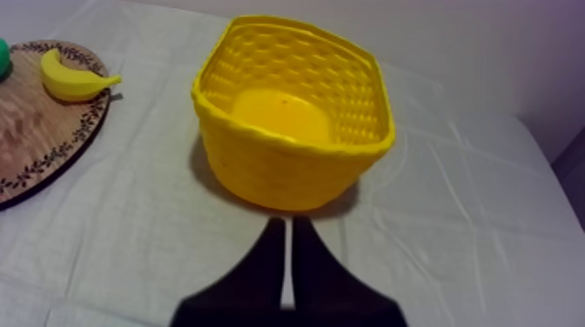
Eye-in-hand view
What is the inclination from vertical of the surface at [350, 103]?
about 17 degrees

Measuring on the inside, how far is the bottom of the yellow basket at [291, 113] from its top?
about 10 cm

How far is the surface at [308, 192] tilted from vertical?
about 7 degrees

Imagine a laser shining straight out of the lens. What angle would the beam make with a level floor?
about 45 degrees

